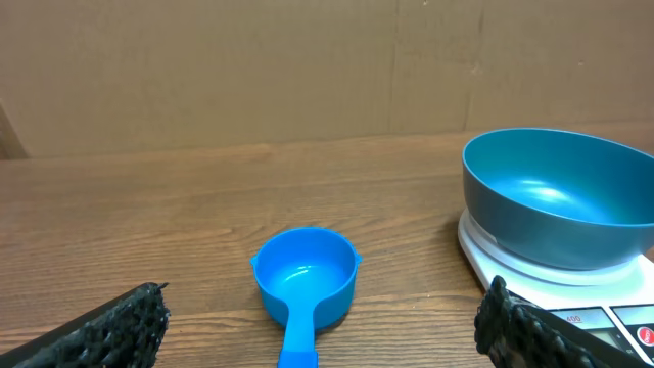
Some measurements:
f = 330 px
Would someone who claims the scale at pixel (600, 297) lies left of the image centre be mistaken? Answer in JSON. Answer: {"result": "yes"}
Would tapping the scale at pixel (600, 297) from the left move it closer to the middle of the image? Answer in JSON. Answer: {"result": "no"}
